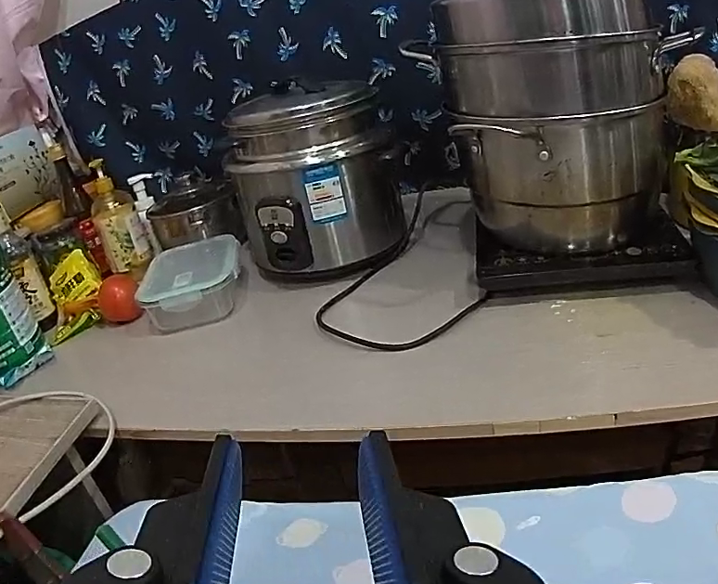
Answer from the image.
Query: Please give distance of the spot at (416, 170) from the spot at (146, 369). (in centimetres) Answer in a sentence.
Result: The spot at (416, 170) and the spot at (146, 369) sit about 62.0 cm from each other.
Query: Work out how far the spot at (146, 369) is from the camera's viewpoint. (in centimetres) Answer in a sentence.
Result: Looking through the camera, the spot at (146, 369) is about 71.3 cm away.
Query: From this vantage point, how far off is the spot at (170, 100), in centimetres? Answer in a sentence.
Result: Looking through the camera, the spot at (170, 100) is about 105.6 cm away.
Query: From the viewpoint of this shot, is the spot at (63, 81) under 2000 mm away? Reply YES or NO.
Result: YES
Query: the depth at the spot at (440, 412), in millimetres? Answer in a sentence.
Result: In camera coordinates, the spot at (440, 412) has a depth of 534 mm.
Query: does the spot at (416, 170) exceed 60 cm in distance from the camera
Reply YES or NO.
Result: YES
